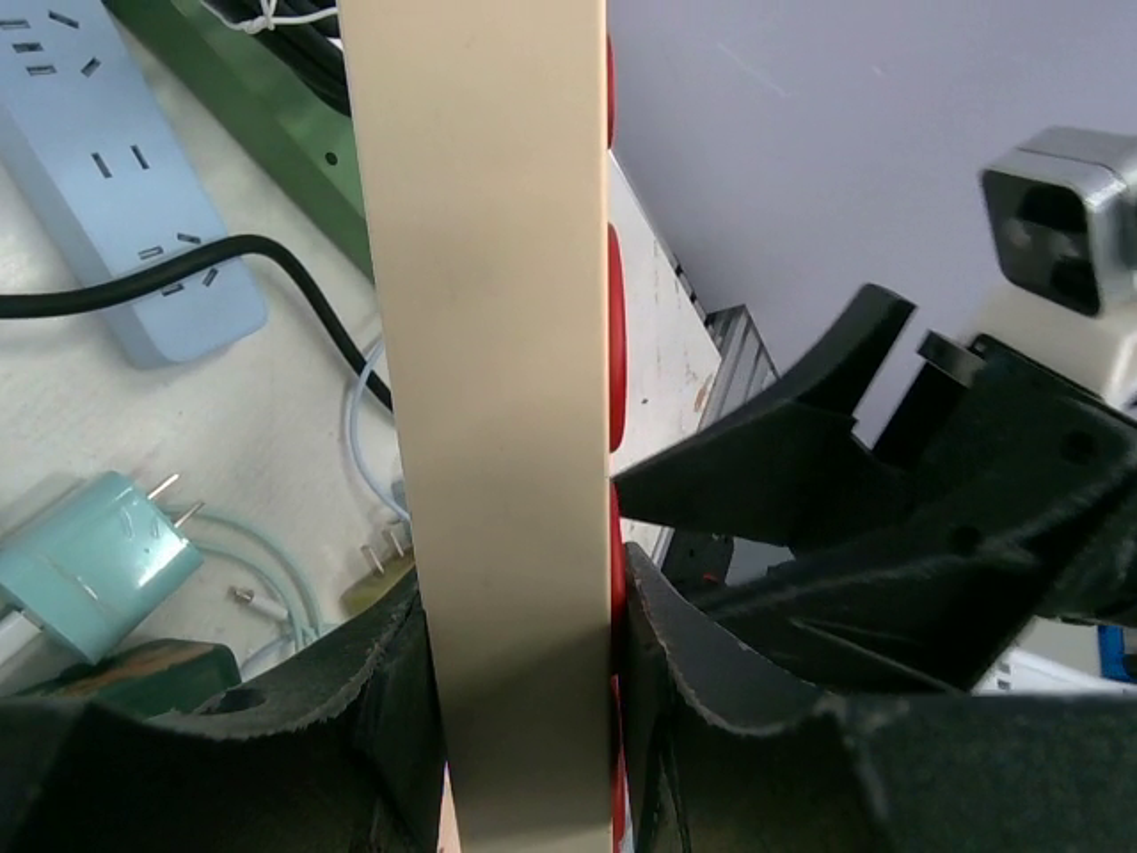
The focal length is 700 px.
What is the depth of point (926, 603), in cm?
17.2
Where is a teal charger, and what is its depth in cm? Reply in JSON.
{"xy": [89, 569], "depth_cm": 20.0}
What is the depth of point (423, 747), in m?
0.10
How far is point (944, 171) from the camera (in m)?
0.49
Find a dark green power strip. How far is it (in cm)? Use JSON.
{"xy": [294, 134], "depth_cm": 26.6}
